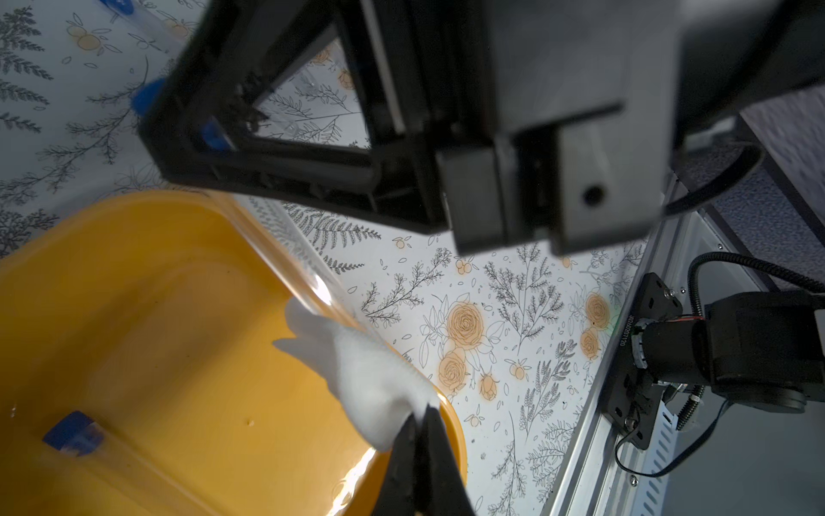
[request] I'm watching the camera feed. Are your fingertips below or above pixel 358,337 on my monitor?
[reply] below
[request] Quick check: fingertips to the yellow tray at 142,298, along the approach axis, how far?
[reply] ~0.090 metres
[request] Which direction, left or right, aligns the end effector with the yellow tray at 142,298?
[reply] left
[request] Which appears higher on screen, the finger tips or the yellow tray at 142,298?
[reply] the yellow tray at 142,298
